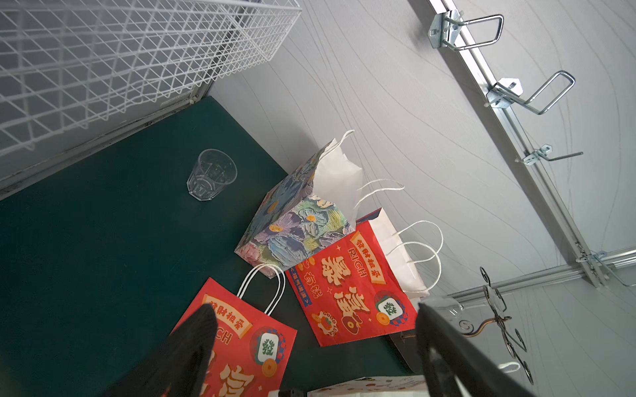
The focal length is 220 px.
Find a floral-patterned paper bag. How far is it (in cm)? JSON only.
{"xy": [305, 214], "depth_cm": 38.6}
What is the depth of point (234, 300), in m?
0.448
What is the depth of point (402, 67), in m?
0.540
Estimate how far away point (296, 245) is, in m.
0.432
